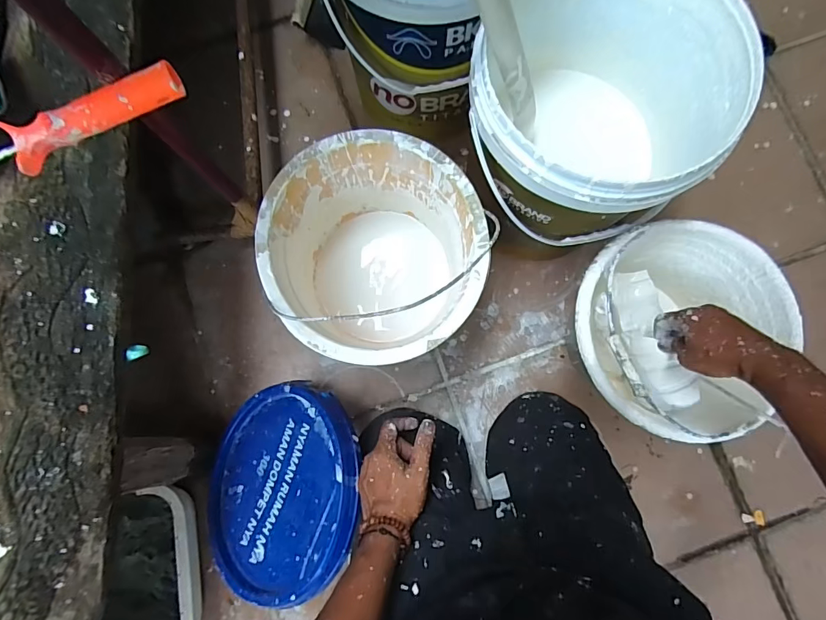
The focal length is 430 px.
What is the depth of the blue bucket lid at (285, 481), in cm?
65.2
